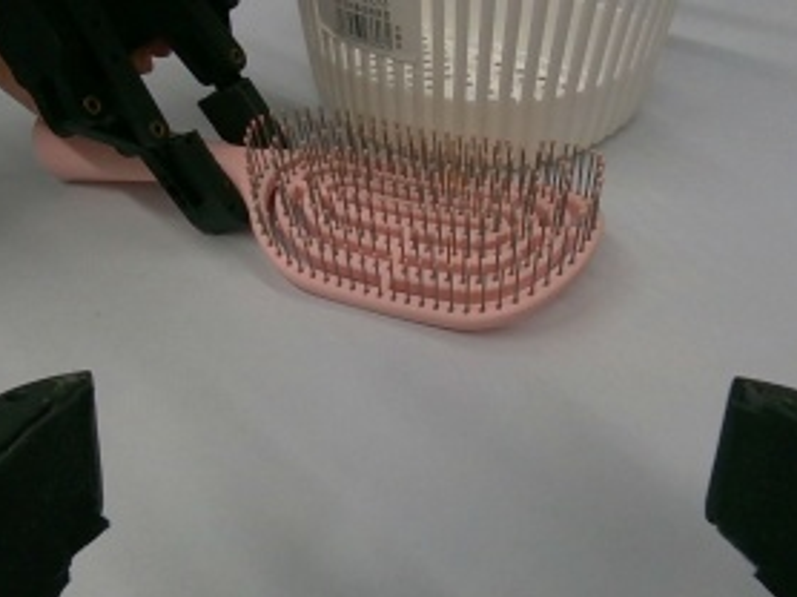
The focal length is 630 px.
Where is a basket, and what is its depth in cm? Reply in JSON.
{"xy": [526, 73], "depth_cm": 21.0}
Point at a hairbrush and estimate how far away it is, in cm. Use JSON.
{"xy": [431, 228], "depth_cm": 20.4}
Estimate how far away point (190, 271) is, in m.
0.229
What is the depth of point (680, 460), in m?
0.161
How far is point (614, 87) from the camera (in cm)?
22.4
